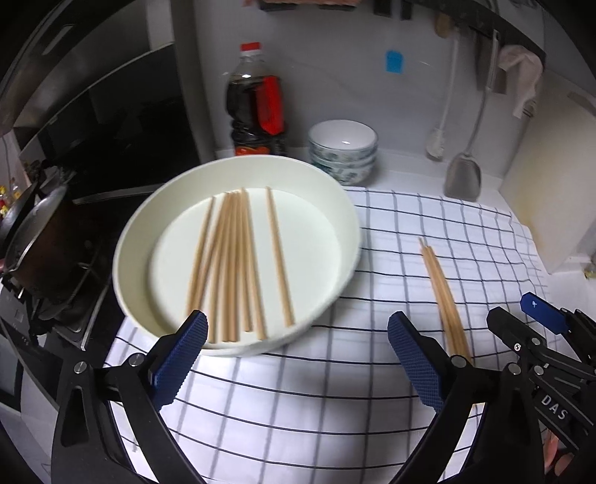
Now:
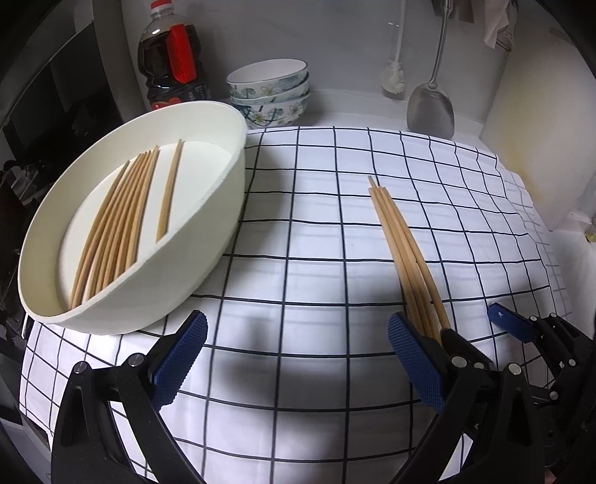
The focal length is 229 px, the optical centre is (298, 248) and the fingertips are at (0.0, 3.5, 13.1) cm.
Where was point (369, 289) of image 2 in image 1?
[421, 321]
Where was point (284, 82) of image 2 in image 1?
[361, 153]
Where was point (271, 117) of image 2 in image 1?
[346, 179]
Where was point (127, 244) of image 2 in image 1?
[245, 274]
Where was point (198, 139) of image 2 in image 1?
[286, 190]
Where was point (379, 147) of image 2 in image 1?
[426, 212]
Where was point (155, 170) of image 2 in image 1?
[251, 212]
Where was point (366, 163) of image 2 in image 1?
[417, 225]
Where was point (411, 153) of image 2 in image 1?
[448, 217]
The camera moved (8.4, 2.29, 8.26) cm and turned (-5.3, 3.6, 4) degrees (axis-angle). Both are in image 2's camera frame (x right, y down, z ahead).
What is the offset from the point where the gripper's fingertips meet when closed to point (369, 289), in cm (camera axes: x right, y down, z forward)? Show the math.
In image 1: (421, 321)
Lens distortion: too large to triangulate
Depth by eye ≈ 17.2 cm
Right of the camera ≈ 5.6 cm
Down from the camera ≈ 3.2 cm
From the fingertips = (right, down, depth) − fingertips = (5.6, 3.2, 17.2) − (0.0, 3.5, 13.1) = (5.6, -0.3, 4.1) cm
Would closing now pinch that exact spot? no
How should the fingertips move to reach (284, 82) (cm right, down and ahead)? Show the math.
In image 1: (361, 153)
Lens distortion: too large to triangulate
Depth by eye ≈ 22.9 cm
Right of the camera ≈ -1.7 cm
Down from the camera ≈ -20.6 cm
From the fingertips = (right, down, depth) − fingertips = (-1.7, -20.6, 22.9) − (0.0, 3.5, 13.1) = (-1.7, -24.1, 9.8) cm
Would closing now pinch that exact spot? no
